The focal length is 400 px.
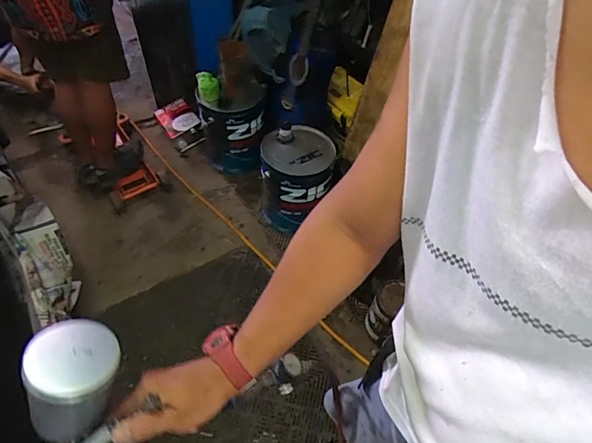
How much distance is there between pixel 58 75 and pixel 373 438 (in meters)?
1.544

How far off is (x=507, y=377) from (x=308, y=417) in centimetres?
114.7

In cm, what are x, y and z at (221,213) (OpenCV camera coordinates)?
(-33.9, -3.6, 183.0)

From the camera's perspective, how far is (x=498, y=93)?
0.220m

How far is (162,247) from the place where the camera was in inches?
65.31

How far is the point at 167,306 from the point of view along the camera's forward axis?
1.492 m

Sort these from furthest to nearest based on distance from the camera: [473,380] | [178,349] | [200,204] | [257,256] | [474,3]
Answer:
[200,204], [257,256], [178,349], [473,380], [474,3]

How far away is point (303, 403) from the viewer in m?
1.328

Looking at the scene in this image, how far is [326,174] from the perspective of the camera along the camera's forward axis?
5.116 feet

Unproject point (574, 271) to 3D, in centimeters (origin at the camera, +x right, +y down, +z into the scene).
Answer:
(15.1, 2.7, 21.3)

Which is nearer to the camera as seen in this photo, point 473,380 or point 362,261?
point 473,380

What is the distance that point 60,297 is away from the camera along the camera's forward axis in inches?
47.94

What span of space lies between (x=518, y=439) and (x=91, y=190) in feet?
5.684

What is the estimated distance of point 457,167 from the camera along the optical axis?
263 millimetres

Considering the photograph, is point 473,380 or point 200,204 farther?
point 200,204

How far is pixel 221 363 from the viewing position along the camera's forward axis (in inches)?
18.50

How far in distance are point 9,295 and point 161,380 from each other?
855 mm

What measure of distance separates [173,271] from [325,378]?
0.708 m

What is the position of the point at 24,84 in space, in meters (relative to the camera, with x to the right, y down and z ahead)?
(-1.368, -0.694, 2.069)

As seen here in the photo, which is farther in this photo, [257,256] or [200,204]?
[200,204]

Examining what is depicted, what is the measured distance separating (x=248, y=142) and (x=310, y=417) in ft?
3.776

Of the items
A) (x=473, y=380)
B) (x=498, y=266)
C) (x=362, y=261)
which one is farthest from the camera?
(x=362, y=261)

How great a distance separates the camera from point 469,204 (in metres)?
0.264
